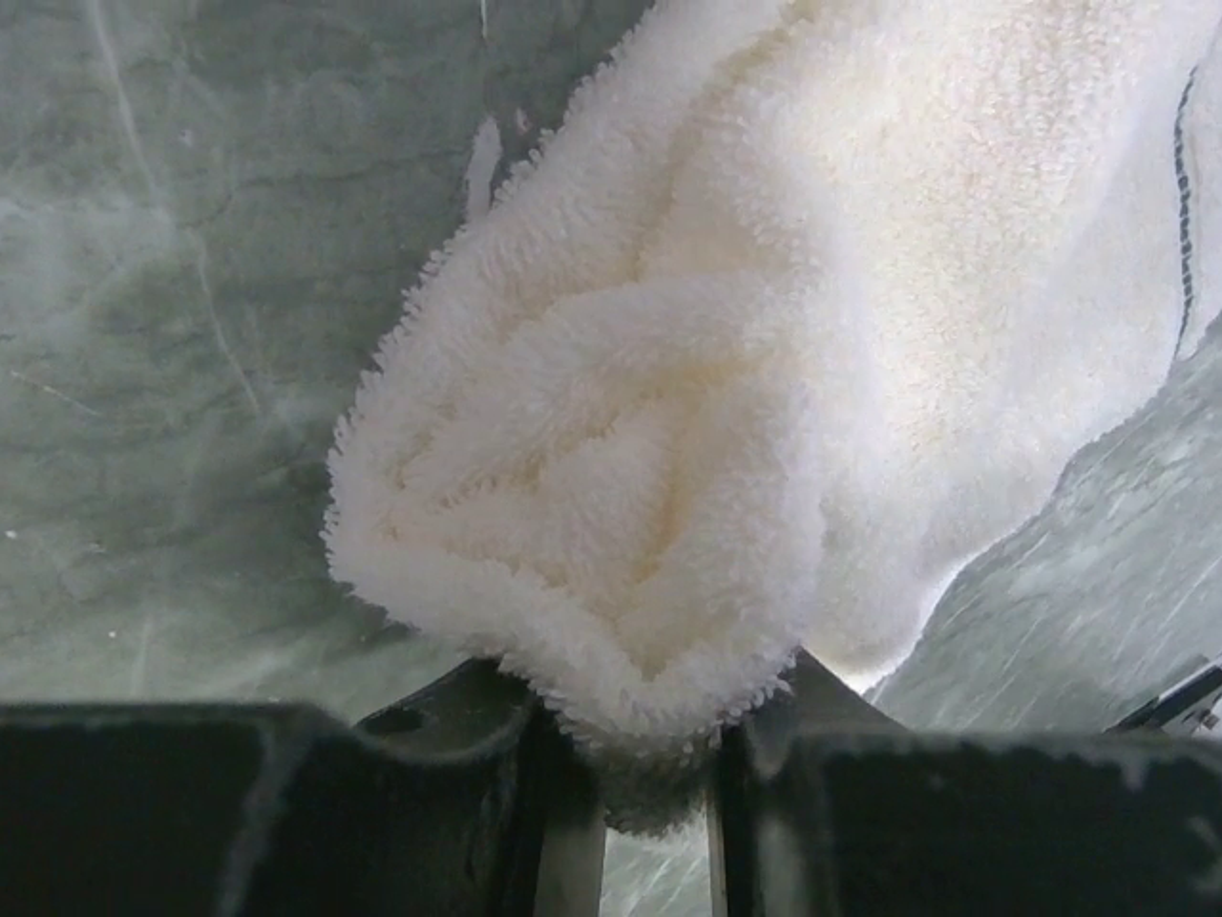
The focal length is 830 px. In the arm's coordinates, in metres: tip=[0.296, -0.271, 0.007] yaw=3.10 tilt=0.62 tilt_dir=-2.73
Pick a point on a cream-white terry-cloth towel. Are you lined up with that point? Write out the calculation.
Cream-white terry-cloth towel: pixel (869, 239)
Going straight down, the gripper lands at: (645, 539)
Offset right in the image ~ 0.026 m
Offset up in the image ~ 0.059 m
Image right, in the arm's axes = (cos(yaw), sin(yaw)) = (cos(3.10), sin(3.10)) = (-0.999, 0.042)
Image up, in the arm's axes = (-sin(yaw), cos(yaw)) = (-0.042, -0.999)
Move = offset right * image right + offset up * image up = 0.026 * (-0.999, 0.042) + 0.059 * (-0.042, -0.999) = (-0.028, -0.058) m
Target = tip + move = (0.296, -0.271) + (-0.028, -0.058) = (0.268, -0.329) m
Distance to move = sqrt((-0.028)**2 + (-0.058)**2) = 0.064 m
Lined up (within 0.02 m)? 0.064 >= 0.02, so no
